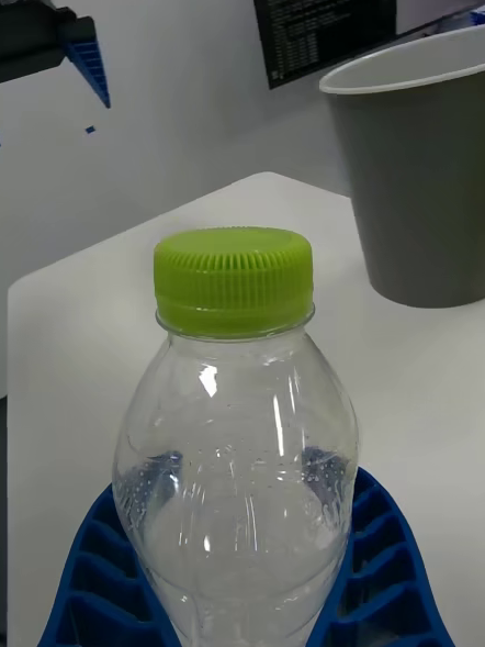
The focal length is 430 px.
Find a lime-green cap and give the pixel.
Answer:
[233, 279]

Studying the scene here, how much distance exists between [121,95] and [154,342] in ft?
4.460

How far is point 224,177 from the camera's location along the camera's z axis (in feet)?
6.197

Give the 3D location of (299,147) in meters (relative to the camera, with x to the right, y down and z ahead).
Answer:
(0.262, -0.814, 1.996)

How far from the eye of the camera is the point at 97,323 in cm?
62.8

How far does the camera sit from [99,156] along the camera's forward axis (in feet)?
5.299

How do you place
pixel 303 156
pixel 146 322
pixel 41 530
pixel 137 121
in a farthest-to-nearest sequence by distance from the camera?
1. pixel 303 156
2. pixel 137 121
3. pixel 146 322
4. pixel 41 530

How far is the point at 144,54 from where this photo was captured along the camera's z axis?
154.1 cm

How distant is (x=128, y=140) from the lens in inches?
64.53

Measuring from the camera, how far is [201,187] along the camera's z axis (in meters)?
1.858

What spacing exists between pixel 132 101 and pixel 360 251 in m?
1.350

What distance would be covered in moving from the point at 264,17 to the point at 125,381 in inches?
53.03

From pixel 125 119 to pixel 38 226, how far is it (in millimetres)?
517

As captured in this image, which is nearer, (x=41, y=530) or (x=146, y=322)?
(x=41, y=530)

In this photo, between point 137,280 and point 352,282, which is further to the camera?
point 137,280

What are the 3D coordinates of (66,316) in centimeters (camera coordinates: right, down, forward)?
(-27.2, -1.0, 66.7)

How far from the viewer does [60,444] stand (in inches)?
17.35

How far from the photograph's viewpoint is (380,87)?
336 mm
